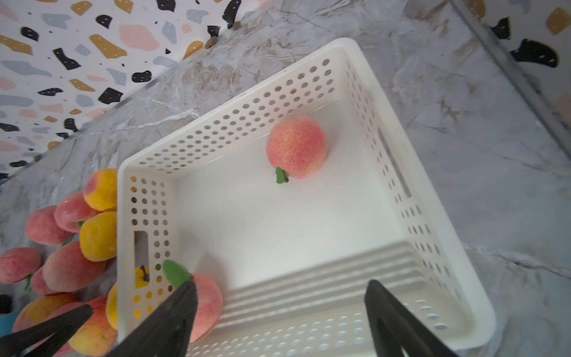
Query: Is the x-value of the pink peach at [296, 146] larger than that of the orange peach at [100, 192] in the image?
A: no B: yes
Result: B
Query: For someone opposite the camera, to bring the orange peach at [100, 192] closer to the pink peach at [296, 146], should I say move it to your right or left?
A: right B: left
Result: B
